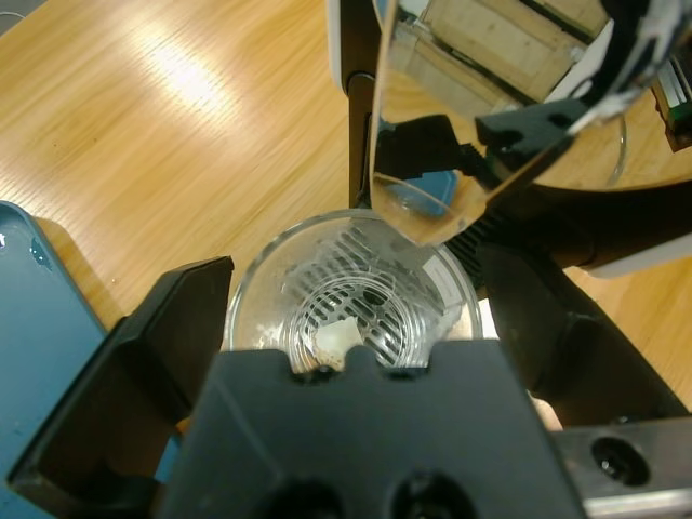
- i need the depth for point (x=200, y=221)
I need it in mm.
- 210 millimetres
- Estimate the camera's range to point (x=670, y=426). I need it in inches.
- 1.9 inches
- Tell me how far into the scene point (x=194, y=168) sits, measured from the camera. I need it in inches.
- 8.6 inches
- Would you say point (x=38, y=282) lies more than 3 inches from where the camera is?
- yes
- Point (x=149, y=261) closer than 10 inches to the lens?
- yes
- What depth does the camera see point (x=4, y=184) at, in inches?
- 8.2 inches
